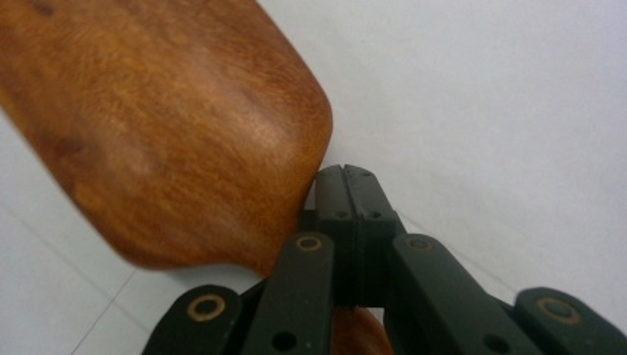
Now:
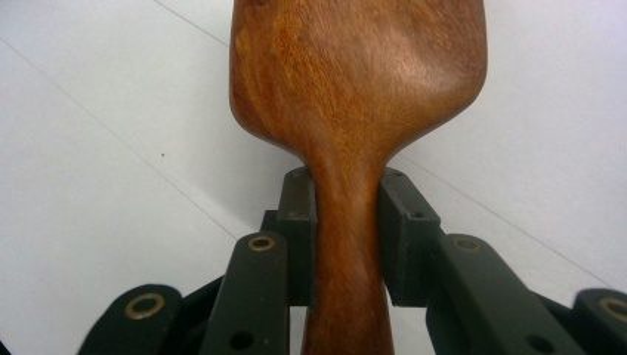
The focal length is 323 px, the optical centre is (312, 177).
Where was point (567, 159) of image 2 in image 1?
[529, 134]
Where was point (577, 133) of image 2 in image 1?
[549, 94]
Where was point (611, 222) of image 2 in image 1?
[576, 227]
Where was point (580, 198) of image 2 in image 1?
[539, 194]
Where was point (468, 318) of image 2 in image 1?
on the gripper
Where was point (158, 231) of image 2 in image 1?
out of view
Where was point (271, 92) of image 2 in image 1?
moved
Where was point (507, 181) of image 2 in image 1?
[440, 171]
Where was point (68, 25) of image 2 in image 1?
out of view
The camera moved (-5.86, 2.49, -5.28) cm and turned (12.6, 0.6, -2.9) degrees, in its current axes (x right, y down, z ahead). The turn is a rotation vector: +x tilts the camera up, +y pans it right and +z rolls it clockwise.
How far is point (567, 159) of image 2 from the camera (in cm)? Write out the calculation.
In image 1: (529, 134)
Lens distortion: small
Corrected for the turn = (529, 134) rotated by (-12.6, -0.6, 2.9) degrees = (524, 216)
Parallax in y = 216 − 159 = 57 px
Pixels from centre = 216 − 177 = 39 px
Depth = (focal length × move down − pixels from centre × move ahead) / parallax = (323 × 2.49 − 39 × (-5.28)) / 57 = (804.27 − (-205.92)) / 57 = 1010.19 / 57 = 17.7 cm
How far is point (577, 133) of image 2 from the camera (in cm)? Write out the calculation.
In image 1: (549, 94)
Lens distortion: small
Corrected for the turn = (549, 94) rotated by (-12.6, -0.6, 2.9) degrees = (540, 179)
Parallax in y = 179 − 133 = 46 px
Pixels from centre = 179 − 177 = 2 px
Depth = (focal length × move down − pixels from centre × move ahead) / parallax = (323 × 2.49 − 2 × (-5.28)) / 46 = (804.27 − (-10.56)) / 46 = 814.83 / 46 = 17.7 cm
